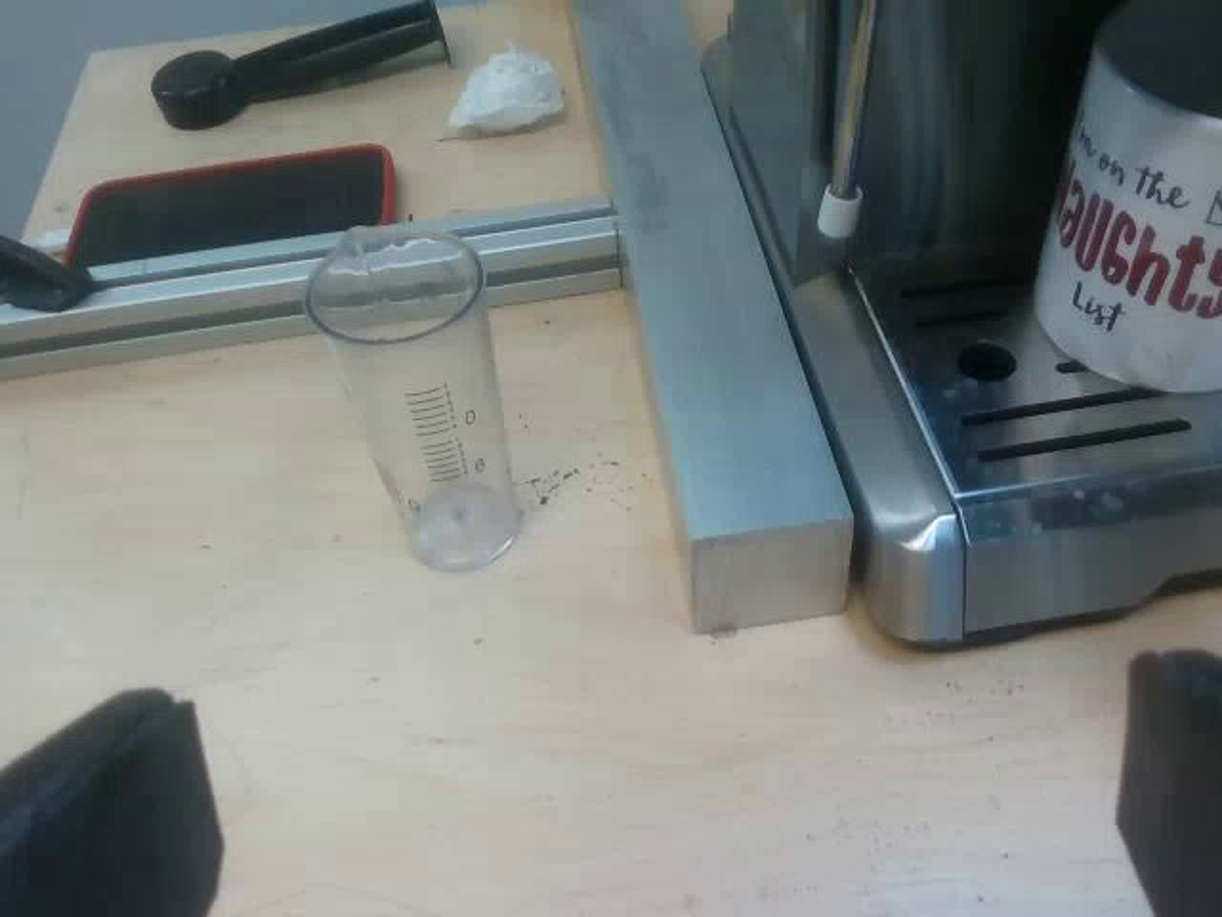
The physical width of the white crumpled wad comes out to 5.2cm.
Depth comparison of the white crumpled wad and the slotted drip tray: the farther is the white crumpled wad.
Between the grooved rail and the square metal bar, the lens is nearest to the square metal bar.
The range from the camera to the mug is 32.9cm.
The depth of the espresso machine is 37.4cm.
